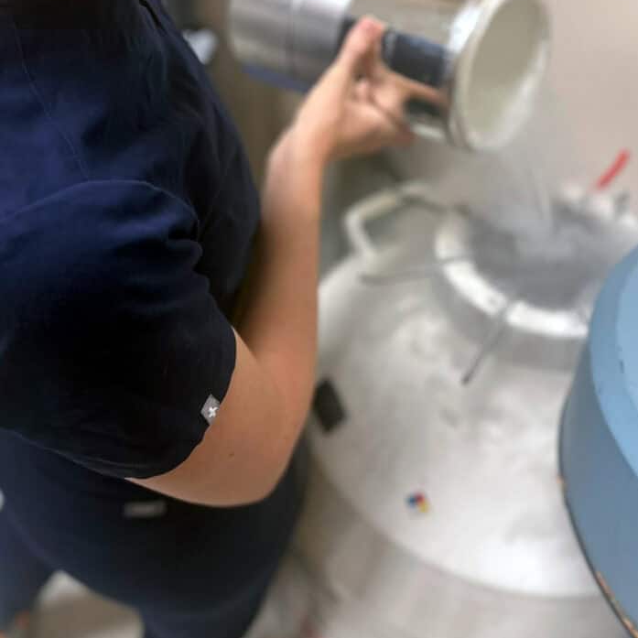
Which of the two, the metal tank handle @ [379, 210] or the stainless steel canister @ [416, 38], is further from the camera?

the metal tank handle

Camera distance of pixel [226, 544]? [cm] A rough figure will do.

112 centimeters

i need the depth for pixel [447, 72]
[cm] A rough figure will do.

111 centimeters

Tell me the distance between the camera and pixel [250, 290]. [cm] A rough figure will do.

100 centimeters

Along the viewing direction, how far away is pixel [59, 337]? [cm] A rough figure will do.

75 centimeters

Distance, the stainless steel canister @ [416, 38] to the metal tank handle @ [379, 210]? [cm] A rough figure will do.

27 centimeters

